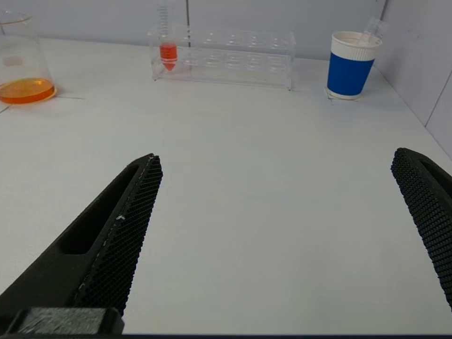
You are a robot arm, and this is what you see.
Operator: the blue paper cup located at (352, 55), width
Use mm.
Robot: 63 mm.
Operator: Could you tell me how long the blue paper cup located at (352, 55) is in the real world? Use mm.
Robot: 110 mm.
Operator: How far does the camera sit from the blue paper cup located at (352, 55)? Use mm.
Robot: 458 mm.
